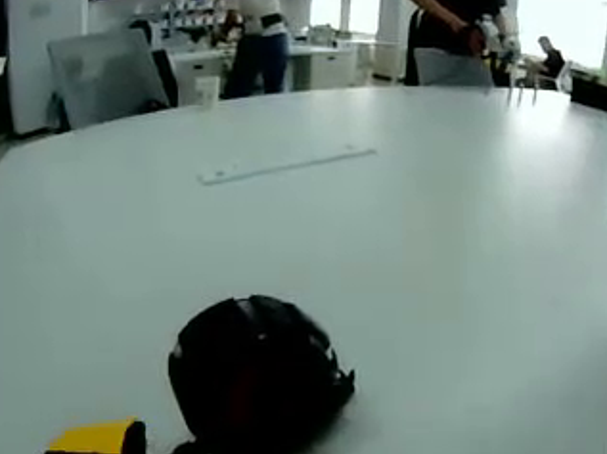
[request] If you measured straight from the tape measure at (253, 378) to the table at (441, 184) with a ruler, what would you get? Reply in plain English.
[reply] Best guess: 0.454 meters.
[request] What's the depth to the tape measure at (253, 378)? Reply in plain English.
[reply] 0.180 meters from the camera.
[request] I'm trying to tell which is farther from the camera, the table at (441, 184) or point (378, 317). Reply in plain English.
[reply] The table at (441, 184).
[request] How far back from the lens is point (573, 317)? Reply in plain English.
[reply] Roughly 0.289 meters from the viewpoint.
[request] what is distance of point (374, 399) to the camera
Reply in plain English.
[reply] Looks like 0.244 meters.
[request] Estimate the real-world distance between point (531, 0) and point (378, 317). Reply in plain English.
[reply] 6.452 meters or so.
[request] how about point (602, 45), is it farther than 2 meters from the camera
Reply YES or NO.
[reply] YES
